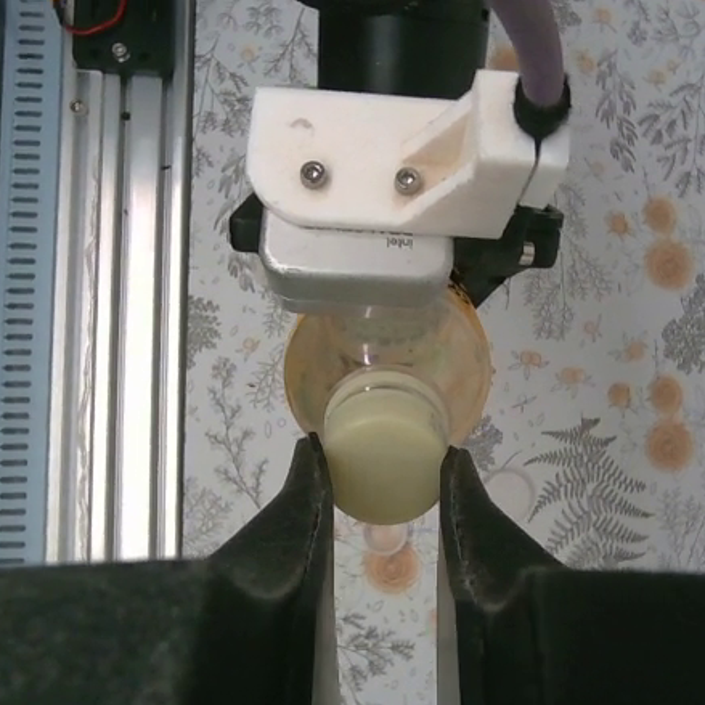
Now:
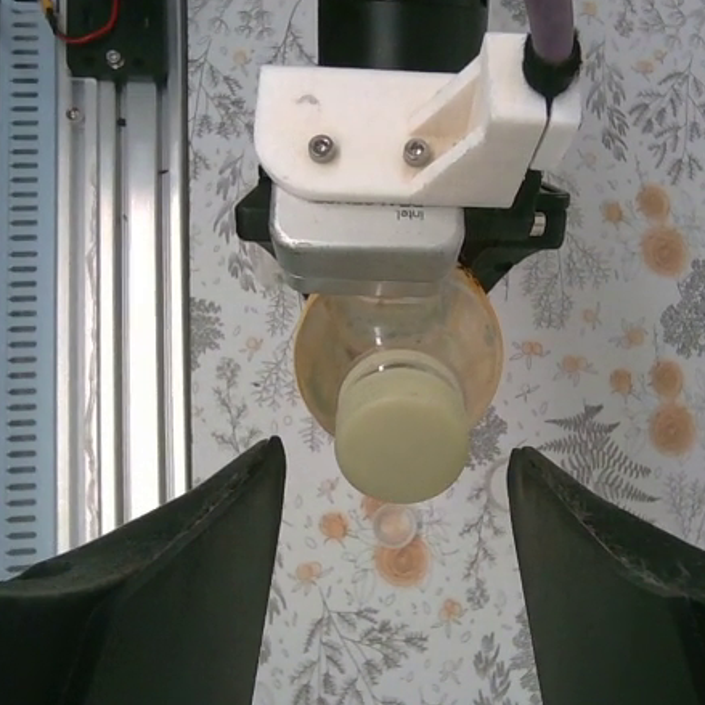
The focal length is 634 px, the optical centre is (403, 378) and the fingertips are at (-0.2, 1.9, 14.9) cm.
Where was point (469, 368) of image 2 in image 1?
[458, 383]
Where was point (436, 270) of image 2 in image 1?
[423, 297]
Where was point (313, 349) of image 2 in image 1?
[304, 360]
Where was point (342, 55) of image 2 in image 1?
[342, 69]
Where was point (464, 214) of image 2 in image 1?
[454, 243]
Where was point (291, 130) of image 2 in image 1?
[283, 155]
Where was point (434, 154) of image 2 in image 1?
[425, 185]
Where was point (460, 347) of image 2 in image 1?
[450, 360]
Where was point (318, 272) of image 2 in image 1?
[307, 295]
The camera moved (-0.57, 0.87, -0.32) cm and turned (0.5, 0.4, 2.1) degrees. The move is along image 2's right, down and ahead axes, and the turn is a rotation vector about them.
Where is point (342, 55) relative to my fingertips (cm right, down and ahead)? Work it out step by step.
Match in image 1: (342, 69)
Lens distortion: small
Corrected for the turn = (342, 69) rotated by (-0.5, -0.4, -2.1) degrees = (327, 78)
Parallax in y = 78 - 55 = 23 px
Pixels from centre = 78 - 378 = -300 px
Depth = (focal length * move down - pixels from centre * move ahead) / parallax = (634 * 0.87 - (-300) * (-0.32)) / 23 = (551.58 - 96) / 23 = 455.58 / 23 = 19.8 cm
Right of the camera = (x - centre x) * depth / focal length = (342 - 403) * 19.8 / 634 = -1.9 cm
Down from the camera = (y - centre y) * depth / focal length = (55 - 378) * 19.8 / 634 = -10.1 cm
From the fingertips = (right, down, depth) - fingertips = (-1.9, -10.1, 19.8) - (-0.2, 1.9, 14.9) = (-1.7, -12.0, 4.9) cm
Would the fingertips close on that exact spot? no
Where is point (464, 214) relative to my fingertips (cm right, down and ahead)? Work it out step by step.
Match in image 1: (454, 243)
Lens distortion: small
Corrected for the turn = (454, 243) rotated by (-0.5, -0.4, -2.1) degrees = (445, 247)
Parallax in y = 247 - 214 = 33 px
Pixels from centre = 247 - 378 = -131 px
Depth = (focal length * move down - pixels from centre * move ahead) / parallax = (634 * 0.87 - (-131) * (-0.32)) / 33 = (551.58 - 41.92) / 33 = 509.66 / 33 = 15.4 cm
Right of the camera = (x - centre x) * depth / focal length = (464 - 403) * 15.4 / 634 = 1.5 cm
Down from the camera = (y - centre y) * depth / focal length = (214 - 378) * 15.4 / 634 = -4.0 cm
From the fingertips = (right, down, depth) - fingertips = (1.5, -4.0, 15.4) - (-0.2, 1.9, 14.9) = (1.7, -5.9, 0.5) cm
Would the fingertips close on that exact spot? no
